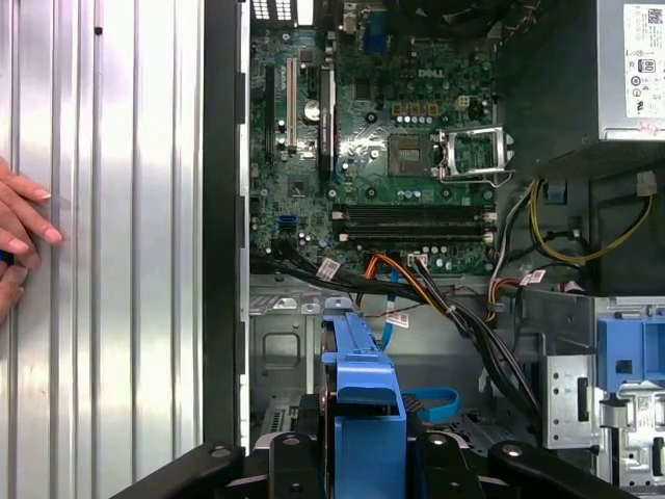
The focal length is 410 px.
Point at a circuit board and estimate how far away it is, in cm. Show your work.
Position in the image: (402, 93)
Edge pixels: (368, 257), (375, 50)
Apparent size = sqrt((375 - 368)^2 + (257 - 50)^2) = 207 px
Actual size ≈ 21.0 cm
Depth = focal length * actual size / apparent size = 410 * 21.0 / 207 = 41.6 cm
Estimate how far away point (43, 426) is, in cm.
40.6
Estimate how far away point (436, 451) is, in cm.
10.5
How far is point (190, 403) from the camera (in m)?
0.414
